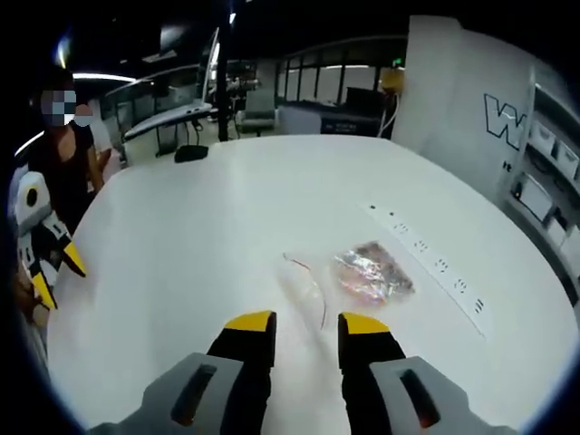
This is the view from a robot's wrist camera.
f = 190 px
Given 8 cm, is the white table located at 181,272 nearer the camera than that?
No.
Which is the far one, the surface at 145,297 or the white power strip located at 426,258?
The white power strip located at 426,258.
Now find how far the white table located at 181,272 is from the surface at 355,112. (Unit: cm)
About 244.5 cm.
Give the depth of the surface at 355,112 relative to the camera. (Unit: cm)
About 199.2 cm.
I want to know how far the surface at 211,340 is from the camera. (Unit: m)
About 0.125 m.
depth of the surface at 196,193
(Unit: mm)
About 293 mm.
